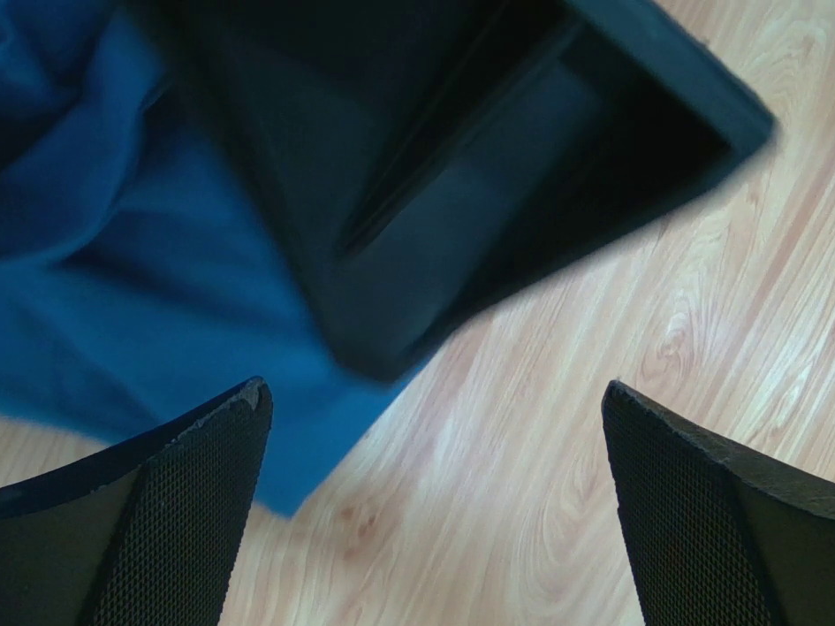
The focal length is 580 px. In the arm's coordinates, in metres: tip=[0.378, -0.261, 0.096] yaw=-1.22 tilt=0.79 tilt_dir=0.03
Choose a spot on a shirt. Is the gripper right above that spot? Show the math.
Shirt: at (63, 293)
Where the gripper would land: (373, 343)
Gap right in the picture ~ -0.102 m
Gap up in the picture ~ 0.024 m
Picture right, in the arm's axes = (cos(yaw), sin(yaw)) = (cos(-1.22), sin(-1.22)) = (0.344, -0.939)
Picture up, in the arm's axes = (-sin(yaw), cos(yaw)) = (0.939, 0.344)
Move = gap right * picture right + gap up * picture up = -0.102 * (0.344, -0.939) + 0.024 * (0.939, 0.344) = (-0.013, 0.104) m
New position = tip + move = (0.378, -0.261) + (-0.013, 0.104) = (0.365, -0.157) m
Length of the move = sqrt((-0.013)**2 + 0.104**2) = 0.105 m
Lined up (within 0.02 m)? 0.105 >= 0.02, so no
